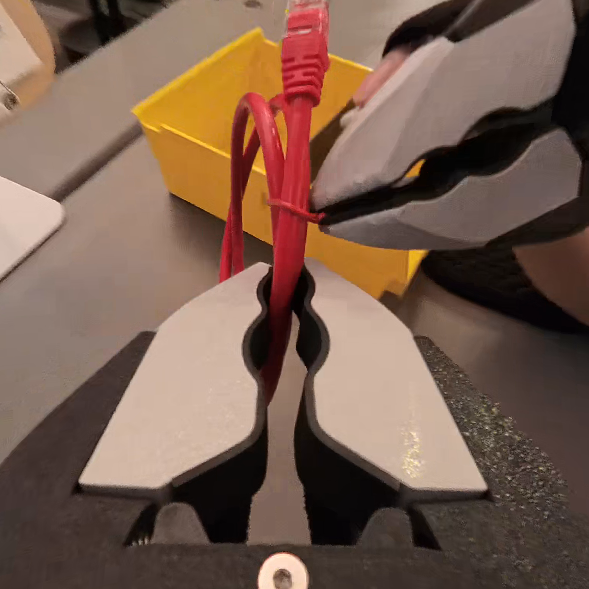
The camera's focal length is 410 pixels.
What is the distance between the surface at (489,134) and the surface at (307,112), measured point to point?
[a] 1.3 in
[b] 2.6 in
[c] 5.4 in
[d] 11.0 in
[b] 2.6 in

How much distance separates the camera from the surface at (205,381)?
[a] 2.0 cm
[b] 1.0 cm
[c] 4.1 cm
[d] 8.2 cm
[d] 8.2 cm

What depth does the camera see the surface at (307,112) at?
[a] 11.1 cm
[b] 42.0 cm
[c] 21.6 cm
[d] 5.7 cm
[a] 11.1 cm

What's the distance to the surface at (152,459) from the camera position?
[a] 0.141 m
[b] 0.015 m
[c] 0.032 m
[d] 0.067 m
[d] 0.067 m

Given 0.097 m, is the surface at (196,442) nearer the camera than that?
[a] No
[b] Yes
[b] Yes

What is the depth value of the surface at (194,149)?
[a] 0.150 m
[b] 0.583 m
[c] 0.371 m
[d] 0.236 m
[c] 0.371 m

